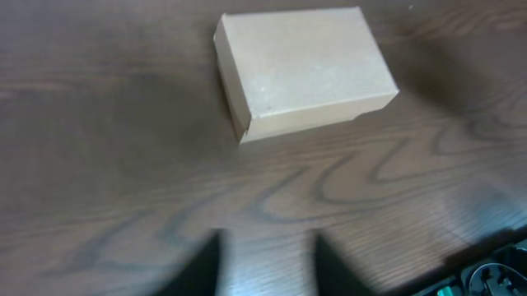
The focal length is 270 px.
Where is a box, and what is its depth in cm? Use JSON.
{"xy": [306, 76], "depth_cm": 30.6}
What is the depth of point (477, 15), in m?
0.578
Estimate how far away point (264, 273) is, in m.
0.338
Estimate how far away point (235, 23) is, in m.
0.308
